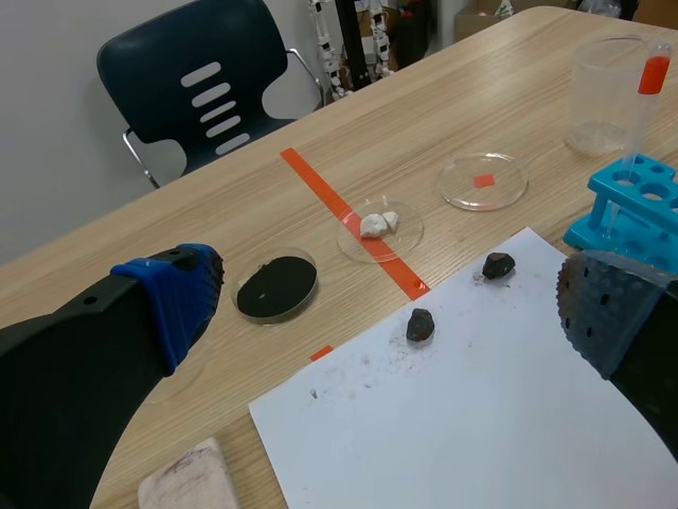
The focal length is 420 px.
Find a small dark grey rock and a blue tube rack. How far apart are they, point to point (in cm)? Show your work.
Small dark grey rock: at (420, 326), depth ~ 33.7 cm
Blue tube rack: at (643, 235), depth ~ 34.7 cm
Gap across the image ~ 20.4 cm
Depth gap = 34.7 - 33.7 = 1.0 cm
Distance = sqrt(gap across the image**2 + depth gap**2) = sqrt(20.4**2 + 1.0**2) = 20.4 cm
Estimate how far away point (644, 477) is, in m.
0.250
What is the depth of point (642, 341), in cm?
8.0
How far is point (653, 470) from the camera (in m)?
0.252
